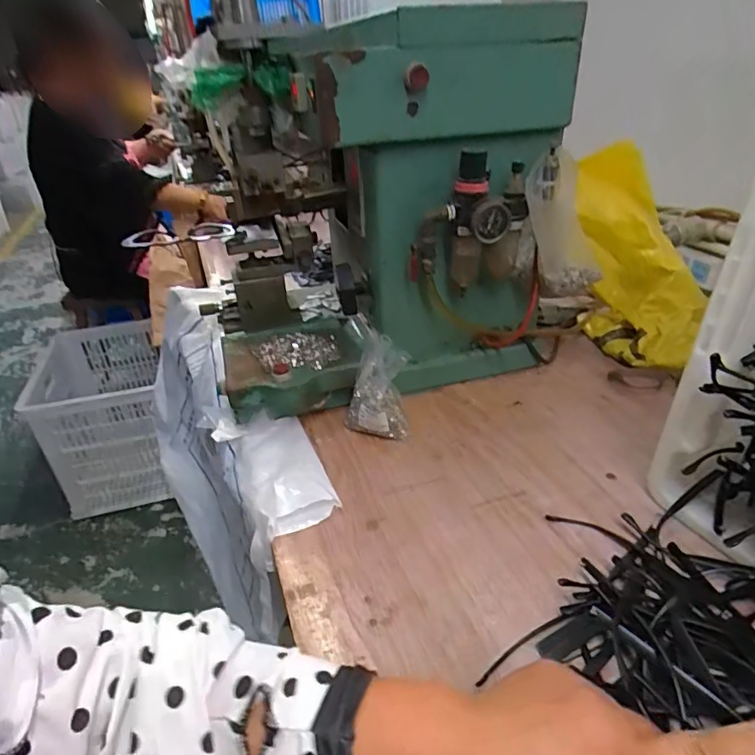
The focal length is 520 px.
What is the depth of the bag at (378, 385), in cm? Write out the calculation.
Endpoints: (363, 317), (353, 430)
Real span ≈ 13.5 cm
Apparent span = sqrt((363 - 353)^2 + (430 - 317)^2) = 113 px
Depth = focal length * real span / apparent span = 520 * 13.5 / 113 = 62.1 cm
